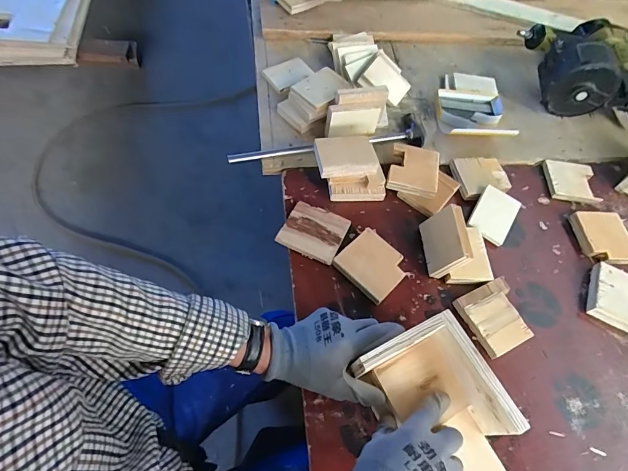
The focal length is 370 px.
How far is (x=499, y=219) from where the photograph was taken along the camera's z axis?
0.612 m

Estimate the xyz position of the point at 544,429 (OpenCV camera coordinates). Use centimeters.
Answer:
(29.2, 24.6, 47.5)

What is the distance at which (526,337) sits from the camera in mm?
514

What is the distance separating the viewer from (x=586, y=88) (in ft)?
2.305

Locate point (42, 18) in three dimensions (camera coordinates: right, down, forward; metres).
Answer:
(-0.829, -0.665, 1.144)

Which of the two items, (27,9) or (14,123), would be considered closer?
(27,9)

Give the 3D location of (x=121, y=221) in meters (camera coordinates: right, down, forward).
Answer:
(-0.676, -0.049, 1.315)

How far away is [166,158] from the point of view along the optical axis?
1381mm

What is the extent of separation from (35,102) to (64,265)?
1.319m

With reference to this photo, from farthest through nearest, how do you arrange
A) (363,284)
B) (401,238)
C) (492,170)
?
(492,170), (401,238), (363,284)

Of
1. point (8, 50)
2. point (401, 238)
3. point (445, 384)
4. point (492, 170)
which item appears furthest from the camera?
point (8, 50)

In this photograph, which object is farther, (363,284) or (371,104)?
(371,104)

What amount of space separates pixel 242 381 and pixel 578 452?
46.5cm

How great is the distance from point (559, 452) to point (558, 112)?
628mm

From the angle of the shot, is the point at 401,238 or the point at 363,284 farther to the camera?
the point at 401,238

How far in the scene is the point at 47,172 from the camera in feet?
4.182

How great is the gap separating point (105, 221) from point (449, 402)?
1.257 meters

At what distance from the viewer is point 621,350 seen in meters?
0.534

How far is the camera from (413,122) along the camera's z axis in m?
0.690

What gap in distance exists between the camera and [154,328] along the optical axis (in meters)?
0.360

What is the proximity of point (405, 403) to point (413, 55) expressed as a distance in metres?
0.730

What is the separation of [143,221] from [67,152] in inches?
13.54

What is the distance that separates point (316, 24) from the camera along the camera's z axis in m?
0.815
